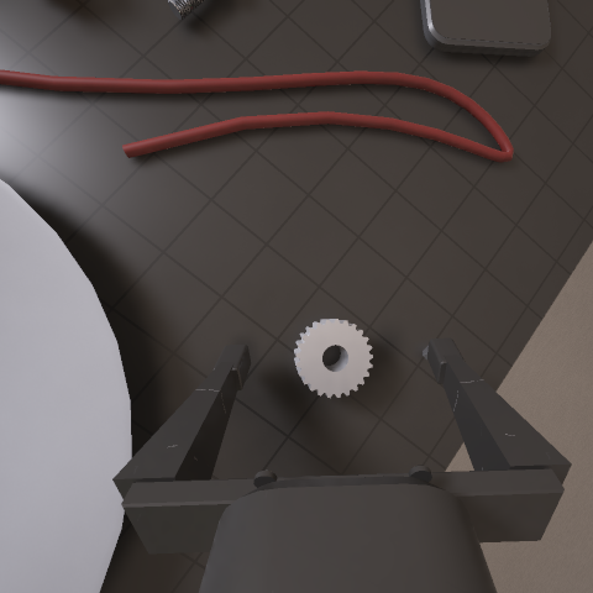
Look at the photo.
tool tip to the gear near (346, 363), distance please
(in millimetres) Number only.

8

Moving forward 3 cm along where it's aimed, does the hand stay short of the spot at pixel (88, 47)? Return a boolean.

true

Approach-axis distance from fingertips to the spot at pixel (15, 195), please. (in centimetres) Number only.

1.4

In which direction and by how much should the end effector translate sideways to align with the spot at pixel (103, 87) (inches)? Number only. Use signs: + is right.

-4.0

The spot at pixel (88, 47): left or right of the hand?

left

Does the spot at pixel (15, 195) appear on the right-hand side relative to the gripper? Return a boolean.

false

